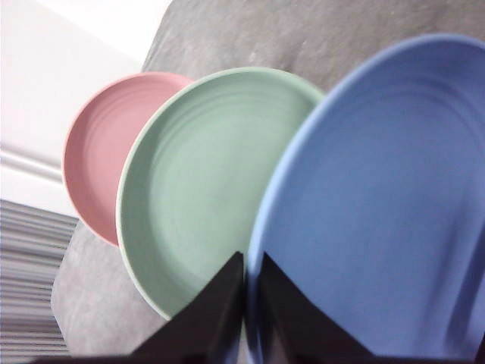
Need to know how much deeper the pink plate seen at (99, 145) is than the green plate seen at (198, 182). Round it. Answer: Just about 5 inches.
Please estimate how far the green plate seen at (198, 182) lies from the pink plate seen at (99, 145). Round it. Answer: Roughly 7 inches in a straight line.
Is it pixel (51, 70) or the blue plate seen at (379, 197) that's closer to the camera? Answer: The nearer one is the blue plate seen at (379, 197).
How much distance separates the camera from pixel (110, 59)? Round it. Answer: It's about 55 inches away.
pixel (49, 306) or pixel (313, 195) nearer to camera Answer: Should be pixel (313, 195).
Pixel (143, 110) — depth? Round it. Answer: The depth is 15 inches.
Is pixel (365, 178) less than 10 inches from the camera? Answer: Yes.
